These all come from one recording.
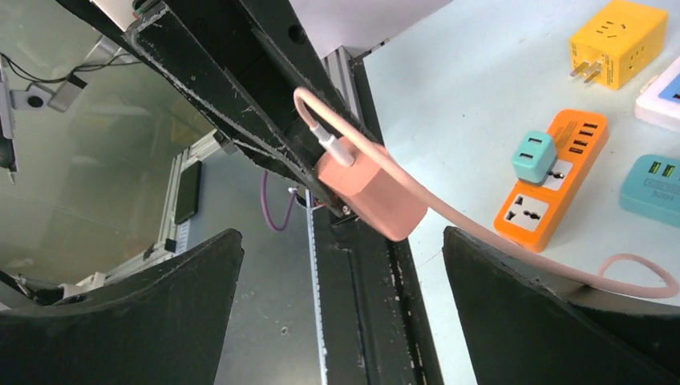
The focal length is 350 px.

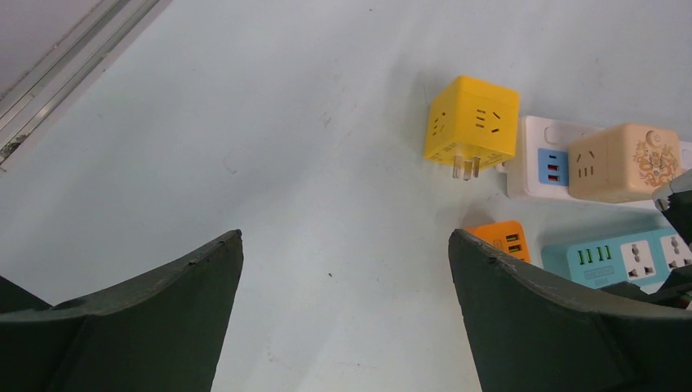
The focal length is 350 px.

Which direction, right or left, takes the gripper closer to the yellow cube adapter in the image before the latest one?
right
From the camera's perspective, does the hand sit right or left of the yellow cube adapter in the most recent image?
left
